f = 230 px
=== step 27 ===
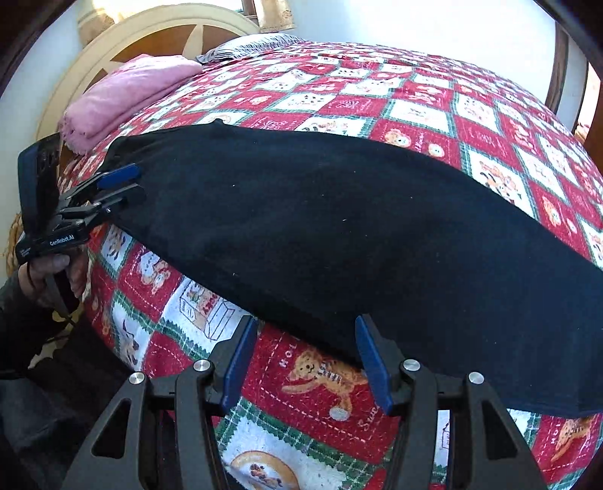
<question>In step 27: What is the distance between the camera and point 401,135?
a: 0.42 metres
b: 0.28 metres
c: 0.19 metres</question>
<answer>c</answer>
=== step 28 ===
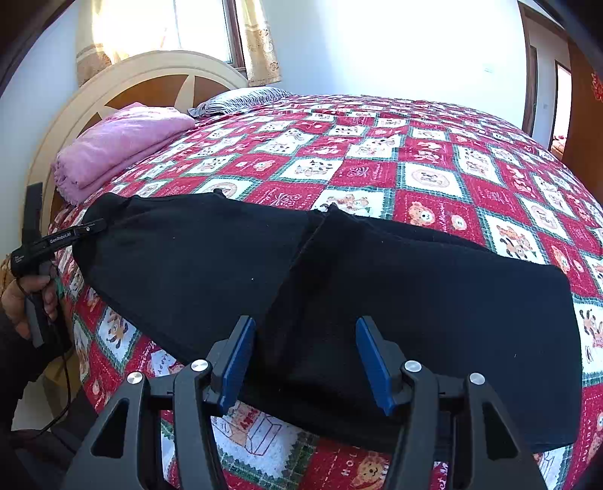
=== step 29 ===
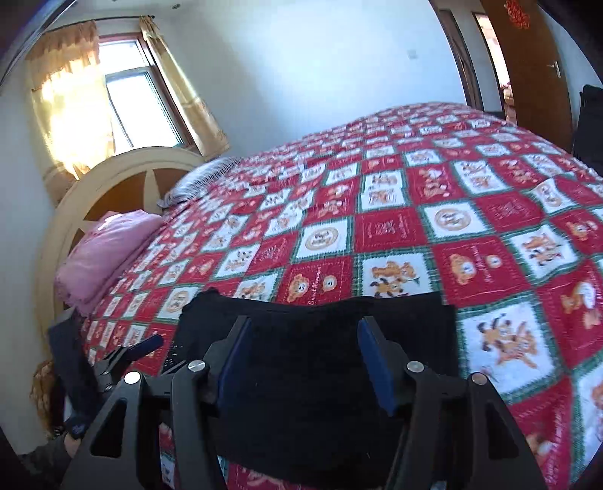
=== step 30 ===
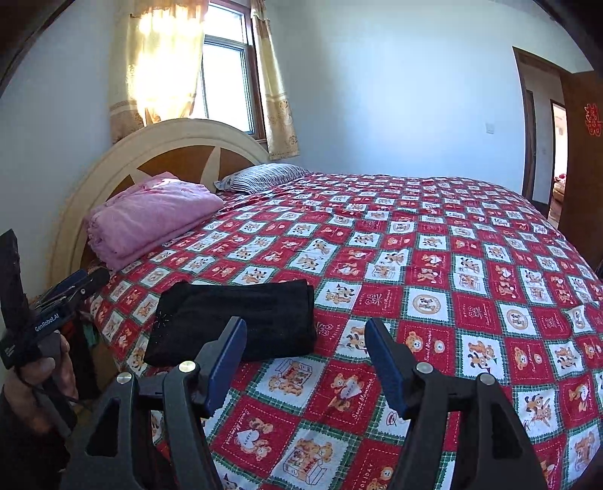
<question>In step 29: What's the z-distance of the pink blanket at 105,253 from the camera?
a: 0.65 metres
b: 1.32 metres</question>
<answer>a</answer>
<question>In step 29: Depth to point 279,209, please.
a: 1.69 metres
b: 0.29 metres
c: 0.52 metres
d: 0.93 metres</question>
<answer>c</answer>
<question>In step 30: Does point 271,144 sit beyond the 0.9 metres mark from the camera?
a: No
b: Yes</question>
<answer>b</answer>
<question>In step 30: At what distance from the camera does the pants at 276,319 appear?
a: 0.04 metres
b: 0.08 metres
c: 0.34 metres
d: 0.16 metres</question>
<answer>c</answer>
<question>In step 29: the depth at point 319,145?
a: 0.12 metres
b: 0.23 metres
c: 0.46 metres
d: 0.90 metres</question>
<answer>d</answer>
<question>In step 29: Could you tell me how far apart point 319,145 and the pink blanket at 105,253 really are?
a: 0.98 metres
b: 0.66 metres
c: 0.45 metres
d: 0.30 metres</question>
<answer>a</answer>
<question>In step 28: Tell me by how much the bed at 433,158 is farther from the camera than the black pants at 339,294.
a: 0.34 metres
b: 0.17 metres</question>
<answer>b</answer>
